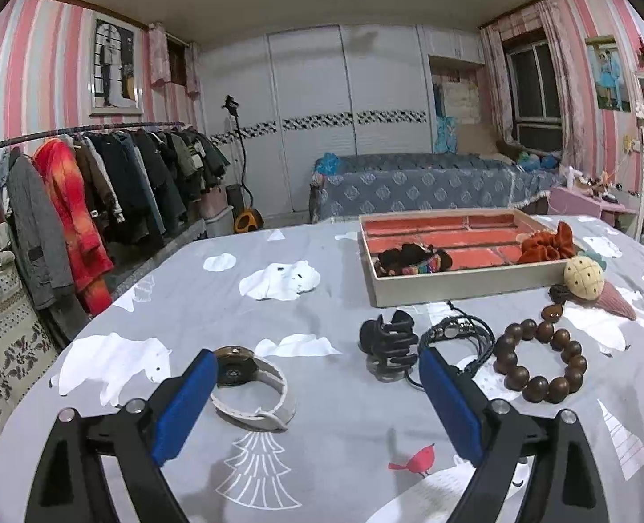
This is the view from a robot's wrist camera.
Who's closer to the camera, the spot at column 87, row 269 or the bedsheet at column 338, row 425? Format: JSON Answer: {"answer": "bedsheet at column 338, row 425"}
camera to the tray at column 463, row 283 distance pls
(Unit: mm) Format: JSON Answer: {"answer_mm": 263}
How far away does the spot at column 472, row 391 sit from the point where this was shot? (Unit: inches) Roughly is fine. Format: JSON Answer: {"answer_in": 3}
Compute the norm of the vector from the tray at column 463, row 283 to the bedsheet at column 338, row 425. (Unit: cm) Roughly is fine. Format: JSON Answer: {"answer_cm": 19}
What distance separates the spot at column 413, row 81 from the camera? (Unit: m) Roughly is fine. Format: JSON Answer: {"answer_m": 2.81}
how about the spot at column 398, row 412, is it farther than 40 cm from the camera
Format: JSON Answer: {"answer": false}
